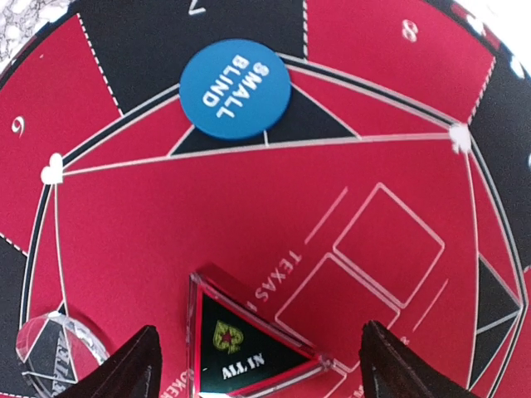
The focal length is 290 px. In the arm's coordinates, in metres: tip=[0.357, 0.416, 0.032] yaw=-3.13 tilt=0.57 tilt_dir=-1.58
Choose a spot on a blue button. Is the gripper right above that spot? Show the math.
Blue button: pixel (235, 90)
Going straight down, the gripper lands at: (260, 331)
Error right in the image ≈ -0.010 m
Error up in the image ≈ 0.099 m
Image right, in the arm's axes = (cos(yaw), sin(yaw)) = (cos(-3.13), sin(-3.13)) = (-1.000, -0.012)
Image up, in the arm's axes = (-sin(yaw), cos(yaw)) = (0.012, -1.000)
Move = error right × image right + error up × image up = -0.010 × (-1.000, -0.012) + 0.099 × (0.012, -1.000) = (0.011, -0.099) m
Goal = tip + move = (0.357, 0.416) + (0.011, -0.099) = (0.368, 0.317) m
Distance to move = √(0.011² + (-0.099)²) = 0.100 m
Lined up (within 0.02 m)? 0.100 ≥ 0.02, so no
